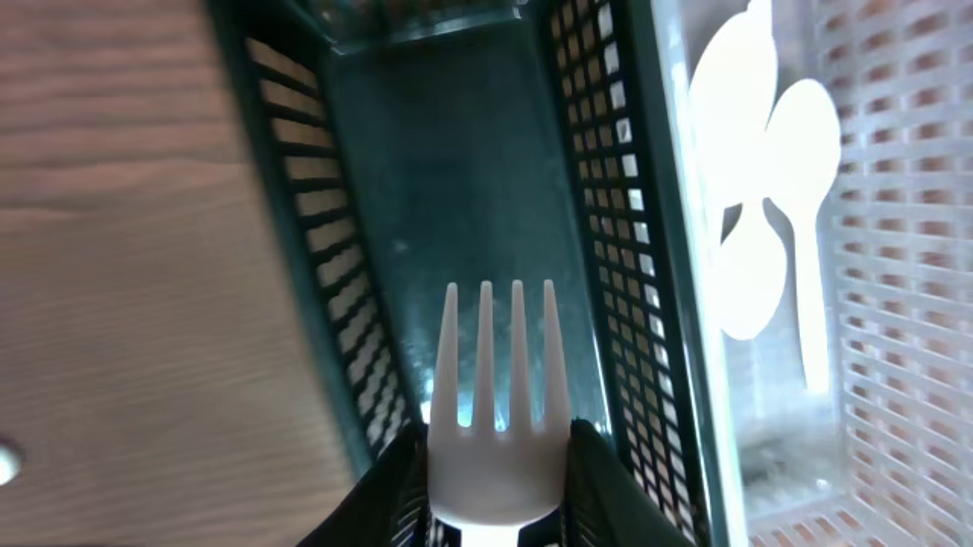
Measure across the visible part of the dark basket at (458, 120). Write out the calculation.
Real size ≈ 12.6 cm
Edge pixels: (297, 296), (684, 241)
Size in pixels = √((684 − 297)² + (296 − 241)²) = 391 px
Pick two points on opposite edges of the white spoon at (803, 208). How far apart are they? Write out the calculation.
Real size ≈ 15.0 cm
Edge pixels: (803, 79), (803, 365)
Size in pixels = 365 − 79 = 286 px
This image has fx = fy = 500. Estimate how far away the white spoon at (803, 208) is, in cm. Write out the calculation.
Depth = focal length × real size / size in pixels = 500 × 15.0 / 286 = 26.2 cm
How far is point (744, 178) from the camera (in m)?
0.245
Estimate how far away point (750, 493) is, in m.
0.282
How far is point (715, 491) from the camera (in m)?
0.182
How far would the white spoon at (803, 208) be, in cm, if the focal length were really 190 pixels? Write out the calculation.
Depth = focal length × real size / size in pixels = 190 × 15.0 / 286 = 10.0 cm
